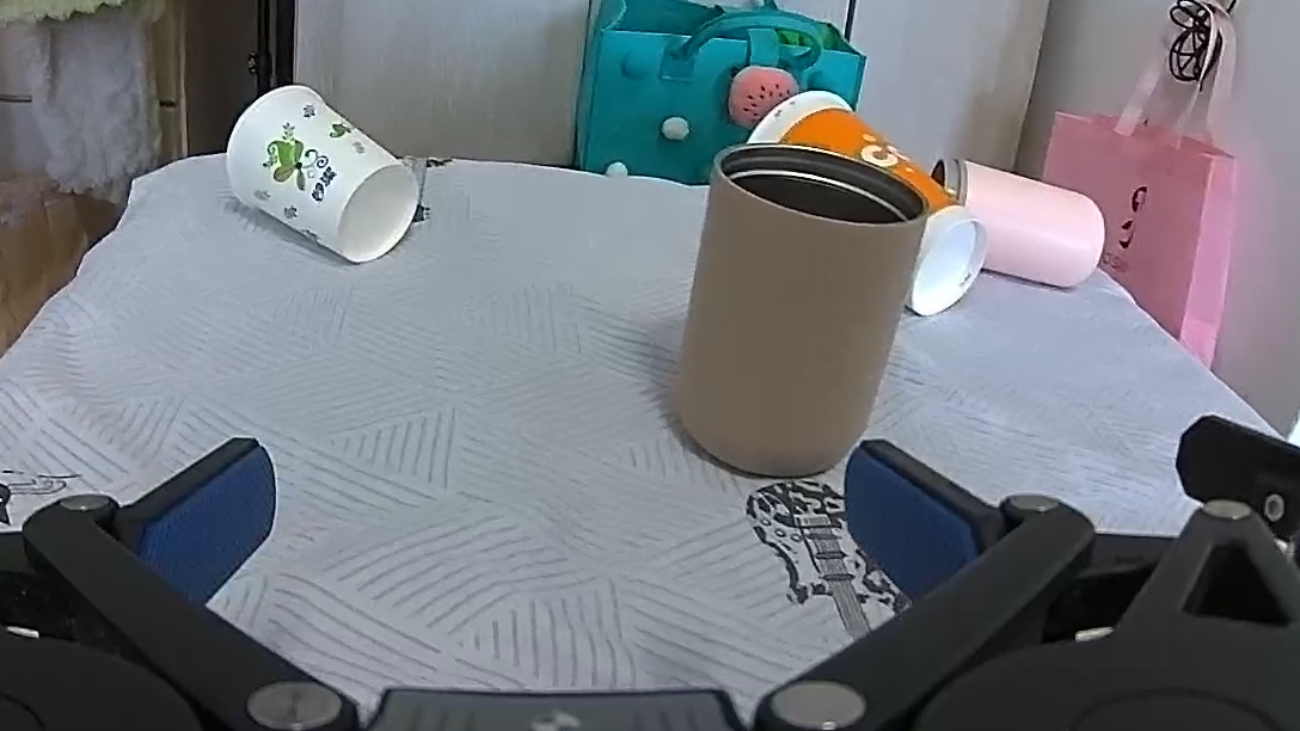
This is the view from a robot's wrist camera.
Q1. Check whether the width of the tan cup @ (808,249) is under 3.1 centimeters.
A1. No

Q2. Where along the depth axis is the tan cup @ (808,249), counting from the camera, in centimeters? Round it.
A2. Approximately 26 centimeters.

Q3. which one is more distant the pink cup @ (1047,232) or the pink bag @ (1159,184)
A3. The pink bag, I'd say.

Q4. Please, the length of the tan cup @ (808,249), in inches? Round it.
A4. Roughly 5 inches.

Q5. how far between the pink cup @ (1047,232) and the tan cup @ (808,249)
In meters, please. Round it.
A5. Around 0.29 meters.

